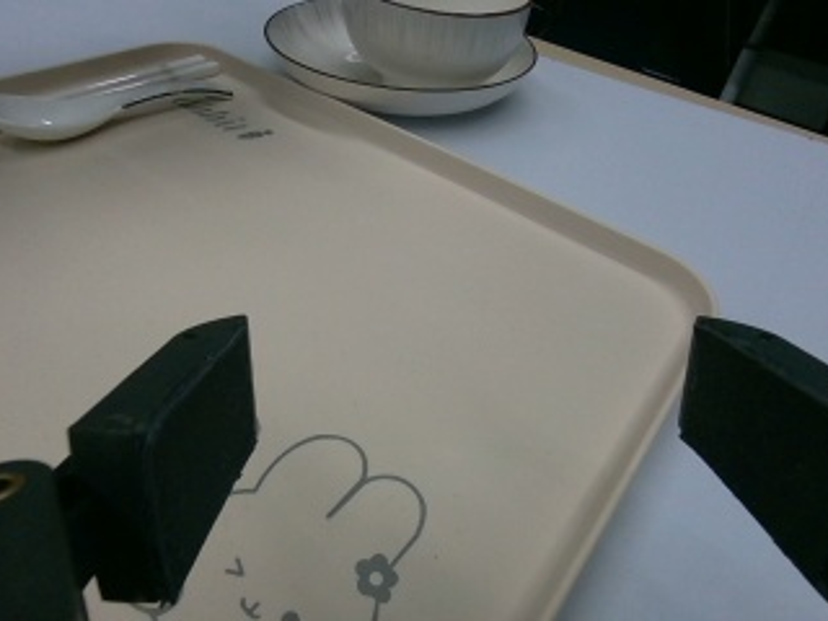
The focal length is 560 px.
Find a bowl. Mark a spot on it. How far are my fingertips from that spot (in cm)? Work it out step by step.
Where the fingertips would meet: at (465, 342), depth ≈ 11.2 cm
Bowl: at (430, 42), depth ≈ 31.9 cm
Forward = object depth - fingertip depth = 31.9 - 11.2 = 20.7 cm
Right of the fingertips ≈ -0.3 cm
Down from the fingertips ≈ -15.8 cm
Total distance = √(forward² + right² + down²) = √(20.7² + (-0.3)² + (-15.8)²) = 26.0 cm
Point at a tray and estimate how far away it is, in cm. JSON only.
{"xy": [469, 322], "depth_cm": 22.7}
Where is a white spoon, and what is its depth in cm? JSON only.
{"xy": [27, 117], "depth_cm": 29.4}
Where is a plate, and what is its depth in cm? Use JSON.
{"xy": [298, 32], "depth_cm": 40.2}
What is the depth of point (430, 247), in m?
0.260
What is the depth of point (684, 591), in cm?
15.8
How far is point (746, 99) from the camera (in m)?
1.374
